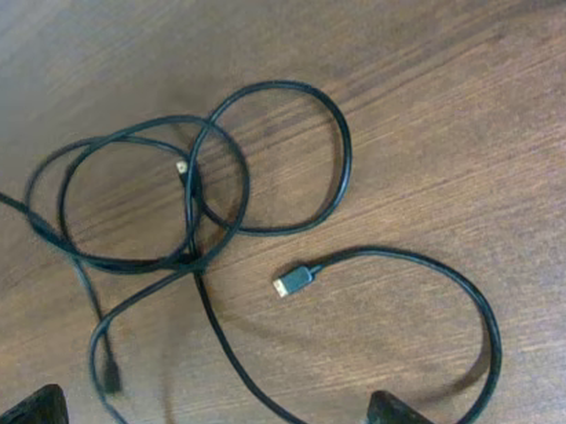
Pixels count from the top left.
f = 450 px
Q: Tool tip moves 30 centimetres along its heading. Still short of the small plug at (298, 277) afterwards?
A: No
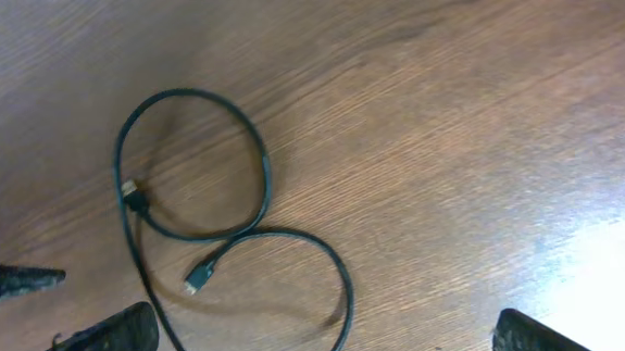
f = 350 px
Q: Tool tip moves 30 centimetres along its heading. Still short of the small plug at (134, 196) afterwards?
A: No
